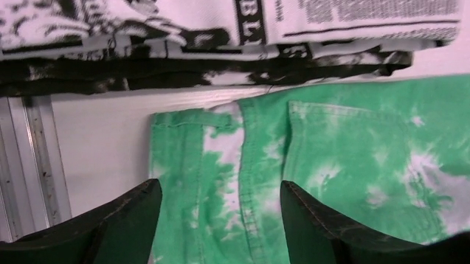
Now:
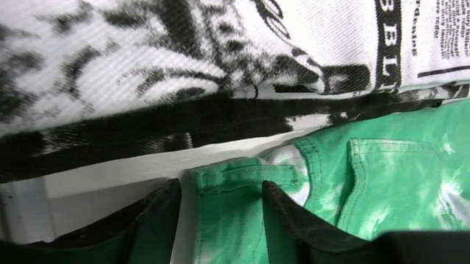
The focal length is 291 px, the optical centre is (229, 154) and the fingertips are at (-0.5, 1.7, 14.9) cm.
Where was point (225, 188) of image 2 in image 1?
[171, 124]
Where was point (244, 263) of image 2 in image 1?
[188, 182]
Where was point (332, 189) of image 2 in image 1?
[275, 140]
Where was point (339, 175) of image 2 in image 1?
[280, 129]
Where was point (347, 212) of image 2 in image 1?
[290, 161]
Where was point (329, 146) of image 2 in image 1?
[266, 103]
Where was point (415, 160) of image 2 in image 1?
[366, 125]
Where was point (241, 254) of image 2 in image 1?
[184, 173]
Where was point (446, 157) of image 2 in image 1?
[412, 128]
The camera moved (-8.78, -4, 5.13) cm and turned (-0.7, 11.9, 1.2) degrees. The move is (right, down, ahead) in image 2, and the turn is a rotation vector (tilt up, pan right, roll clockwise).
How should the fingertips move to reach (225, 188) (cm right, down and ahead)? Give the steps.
In image 1: (171, 124)
Lens distortion: small
With the camera's turn undone = (171, 124) rotated by (0.7, -11.9, -1.2) degrees = (104, 120)
Disparity in x = 104 - 225 = -121 px
Pixels from centre = 104 - 229 = -125 px
Depth = (focal length * move right - pixels from centre * move ahead) / disparity = (291 * (-8.78) - (-125) * 5.13) / (-121) = (-2554.98 - (-641.25)) / (-121) = -1913.73 / (-121) = 15.8 cm
Right of the camera = (x - centre x) * depth / focal length = (225 - 229) * 15.8 / 291 = -0.2 cm
Down from the camera = (y - centre y) * depth / focal length = (188 - 154) * 15.8 / 291 = 1.8 cm
Offset = (right, down, depth) - fingertips = (-0.2, 1.8, 15.8) - (-0.5, 1.7, 14.9) = (0.3, 0.1, 0.9) cm
Between the fingers? yes
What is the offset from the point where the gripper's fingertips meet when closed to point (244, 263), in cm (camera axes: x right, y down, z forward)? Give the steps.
In image 1: (188, 182)
Lens distortion: small
With the camera's turn undone = (188, 182) rotated by (0.7, -11.9, -1.2) degrees = (124, 181)
Disparity in x = 124 - 244 = -120 px
Pixels from centre = 124 - 229 = -105 px
Depth = (focal length * move right - pixels from centre * move ahead) / disparity = (291 * (-8.78) - (-105) * 5.13) / (-120) = (-2554.98 - (-538.65)) / (-120) = -2016.33 / (-120) = 16.8 cm
Right of the camera = (x - centre x) * depth / focal length = (244 - 229) * 16.8 / 291 = 0.9 cm
Down from the camera = (y - centre y) * depth / focal length = (263 - 154) * 16.8 / 291 = 6.3 cm
Offset = (right, down, depth) - fingertips = (0.9, 6.3, 16.8) - (-0.5, 1.7, 14.9) = (1.4, 4.6, 1.9) cm
Between the fingers? no
